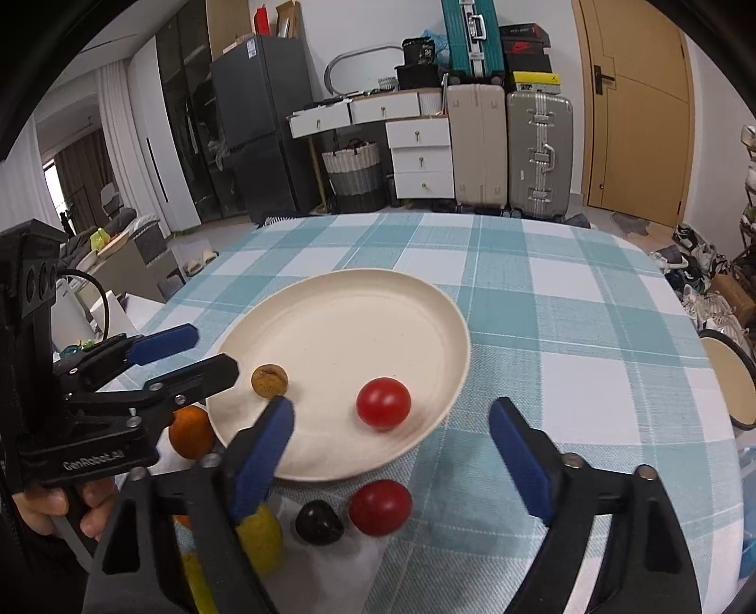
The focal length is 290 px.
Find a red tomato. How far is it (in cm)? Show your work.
Position in the image: (382, 403)
Opposite edges: (364, 422), (403, 384)
Size in pixels = sqrt((403 - 364)**2 + (422 - 384)**2) = 54 px
Real size ~ 3.4 cm
Depth = focal length * real size / size in pixels = 290 * 3.4 / 54 = 18.3 cm
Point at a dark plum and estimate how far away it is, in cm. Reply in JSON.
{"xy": [319, 522], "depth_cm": 12.5}
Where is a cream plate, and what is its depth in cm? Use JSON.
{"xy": [358, 307], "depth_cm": 28.1}
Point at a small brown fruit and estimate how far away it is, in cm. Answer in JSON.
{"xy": [269, 380], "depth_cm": 20.2}
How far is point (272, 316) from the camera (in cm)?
27.3
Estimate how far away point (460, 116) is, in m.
1.28
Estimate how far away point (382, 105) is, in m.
1.34
